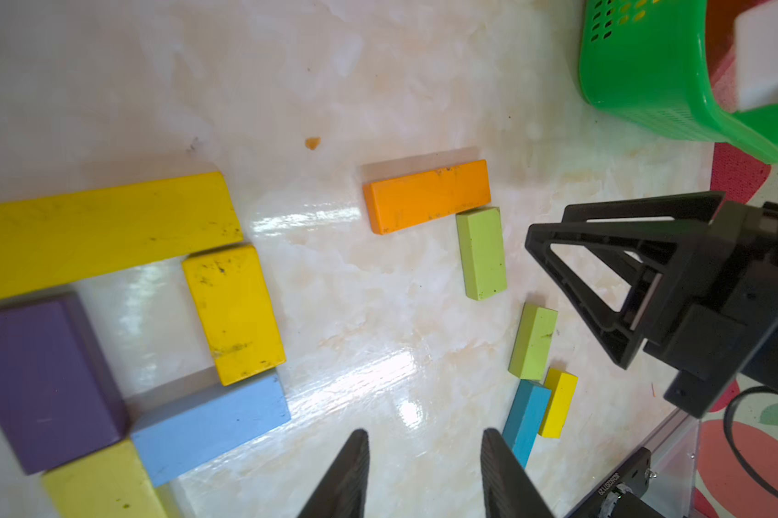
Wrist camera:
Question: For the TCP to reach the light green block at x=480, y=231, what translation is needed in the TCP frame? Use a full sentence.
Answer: Measured from the fingertips in the gripper frame, the light green block at x=480, y=231 lies 4 cm right, 1 cm up and 14 cm forward.

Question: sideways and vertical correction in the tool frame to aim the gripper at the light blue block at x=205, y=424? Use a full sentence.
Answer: To line the gripper up with the light blue block at x=205, y=424 in its own frame, it should move 11 cm left and 4 cm down.

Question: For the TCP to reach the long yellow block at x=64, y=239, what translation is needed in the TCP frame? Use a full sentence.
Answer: Measured from the fingertips in the gripper frame, the long yellow block at x=64, y=239 lies 13 cm left, 5 cm up and 4 cm forward.

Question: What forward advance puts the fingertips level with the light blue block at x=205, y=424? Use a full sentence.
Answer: To be level with the light blue block at x=205, y=424, the gripper must still advance 4 cm.

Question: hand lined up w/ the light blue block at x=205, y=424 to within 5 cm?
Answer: No.

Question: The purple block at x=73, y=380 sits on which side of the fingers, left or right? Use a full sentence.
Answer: The purple block at x=73, y=380 is positioned to the gripper's left.

